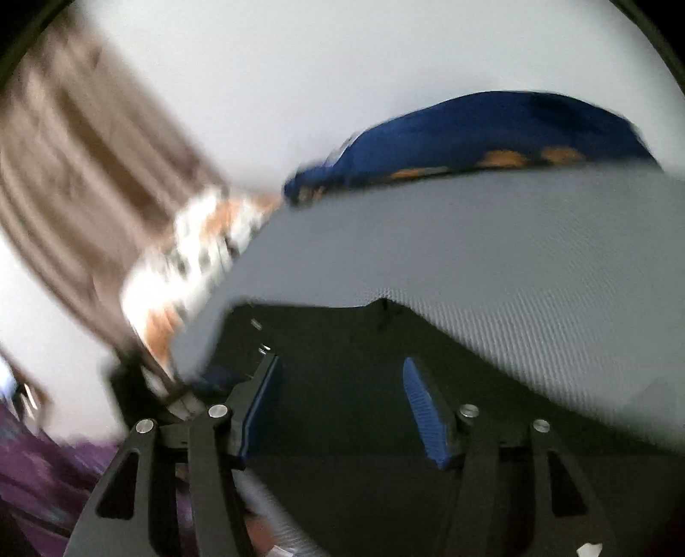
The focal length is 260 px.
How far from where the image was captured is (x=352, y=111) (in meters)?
0.48

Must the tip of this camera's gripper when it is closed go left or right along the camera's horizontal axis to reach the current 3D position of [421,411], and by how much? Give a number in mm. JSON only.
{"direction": "right", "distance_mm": 29}

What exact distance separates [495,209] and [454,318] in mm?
170

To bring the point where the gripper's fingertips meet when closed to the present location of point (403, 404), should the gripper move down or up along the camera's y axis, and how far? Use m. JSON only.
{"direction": "down", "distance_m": 0.059}

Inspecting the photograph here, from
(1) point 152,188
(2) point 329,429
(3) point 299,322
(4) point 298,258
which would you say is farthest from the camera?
(1) point 152,188

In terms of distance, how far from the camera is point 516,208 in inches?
10.55

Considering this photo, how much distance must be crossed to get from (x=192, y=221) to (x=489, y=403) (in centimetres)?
98.5

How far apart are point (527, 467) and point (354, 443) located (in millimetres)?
181

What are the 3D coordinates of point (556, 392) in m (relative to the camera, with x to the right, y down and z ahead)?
(0.160, 0.075, 0.136)

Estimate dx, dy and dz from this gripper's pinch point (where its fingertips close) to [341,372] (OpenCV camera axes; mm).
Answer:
(0, 47, 132)

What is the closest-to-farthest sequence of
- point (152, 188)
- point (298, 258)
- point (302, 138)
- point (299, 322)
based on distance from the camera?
point (299, 322), point (298, 258), point (302, 138), point (152, 188)

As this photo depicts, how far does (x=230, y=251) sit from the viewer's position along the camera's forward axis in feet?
2.45

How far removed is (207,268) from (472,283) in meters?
0.70

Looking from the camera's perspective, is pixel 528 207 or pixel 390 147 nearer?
pixel 528 207

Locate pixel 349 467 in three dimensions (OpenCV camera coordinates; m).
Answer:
(0.008, 0.150, 0.189)

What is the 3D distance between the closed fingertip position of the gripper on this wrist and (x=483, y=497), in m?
0.10

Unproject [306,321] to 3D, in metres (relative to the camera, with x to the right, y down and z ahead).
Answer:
(-0.043, 0.040, 0.339)

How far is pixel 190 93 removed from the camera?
62.7 centimetres

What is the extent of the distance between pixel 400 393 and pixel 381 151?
0.39m

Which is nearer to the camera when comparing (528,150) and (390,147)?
(528,150)

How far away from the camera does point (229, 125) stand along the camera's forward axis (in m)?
0.71

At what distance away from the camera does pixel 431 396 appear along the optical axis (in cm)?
8.4

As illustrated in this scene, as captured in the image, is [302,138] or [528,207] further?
[302,138]

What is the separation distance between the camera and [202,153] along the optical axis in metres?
0.93

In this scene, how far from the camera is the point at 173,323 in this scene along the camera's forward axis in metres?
0.68

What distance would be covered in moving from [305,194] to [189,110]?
66.7 cm

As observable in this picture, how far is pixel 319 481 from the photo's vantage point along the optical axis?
19.2 centimetres
